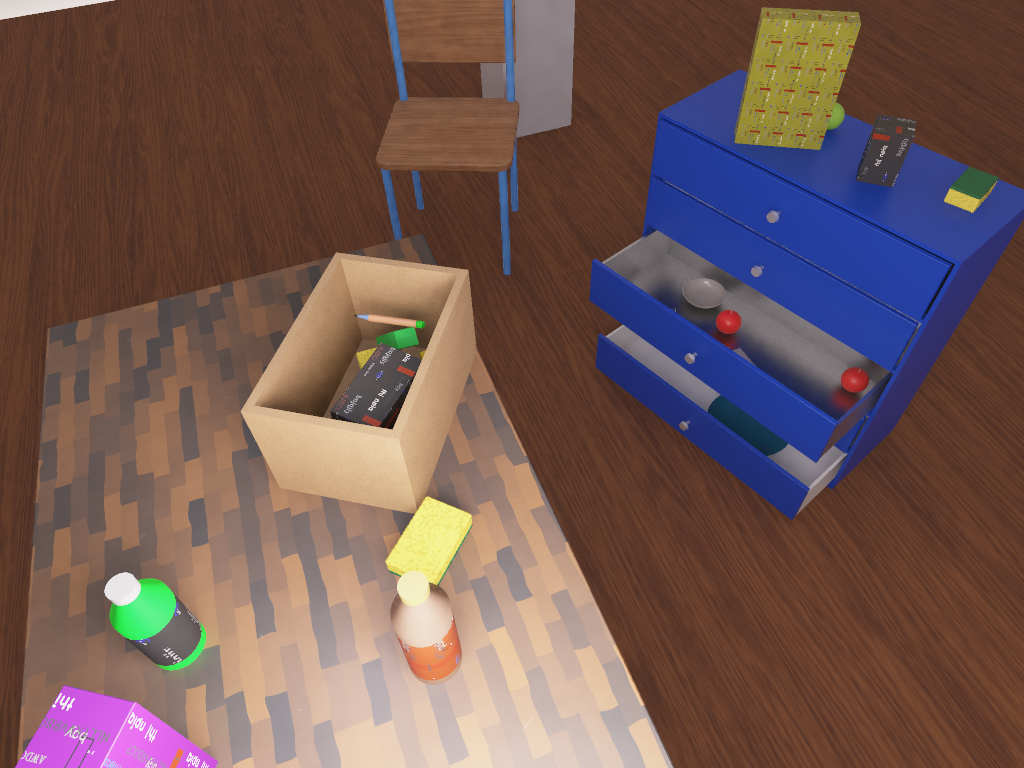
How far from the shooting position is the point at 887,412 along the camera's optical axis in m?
1.853

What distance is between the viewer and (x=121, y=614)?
744 millimetres

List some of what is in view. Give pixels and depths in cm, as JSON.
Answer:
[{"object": "bottle", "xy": [155, 621], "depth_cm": 75.8}, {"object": "block", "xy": [399, 338], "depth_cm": 101.9}]

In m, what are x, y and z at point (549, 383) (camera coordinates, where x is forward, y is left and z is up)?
(2.280, -0.119, 0.002)

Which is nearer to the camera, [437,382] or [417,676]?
[417,676]

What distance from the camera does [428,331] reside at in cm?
111.6

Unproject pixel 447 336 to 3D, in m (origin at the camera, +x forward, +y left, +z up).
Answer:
(0.961, 0.086, 0.063)

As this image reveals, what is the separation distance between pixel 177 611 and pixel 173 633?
24 millimetres

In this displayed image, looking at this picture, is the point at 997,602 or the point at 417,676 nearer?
the point at 417,676

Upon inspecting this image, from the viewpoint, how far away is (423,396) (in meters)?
0.896

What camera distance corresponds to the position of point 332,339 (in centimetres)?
105.5

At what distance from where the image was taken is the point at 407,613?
27.59 inches

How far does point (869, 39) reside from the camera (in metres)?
3.706

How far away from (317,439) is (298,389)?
0.431 ft

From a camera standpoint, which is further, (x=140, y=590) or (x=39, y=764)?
(x=140, y=590)

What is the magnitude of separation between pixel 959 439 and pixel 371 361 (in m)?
1.881

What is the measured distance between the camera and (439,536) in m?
0.904

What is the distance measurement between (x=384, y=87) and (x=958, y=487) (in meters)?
2.984
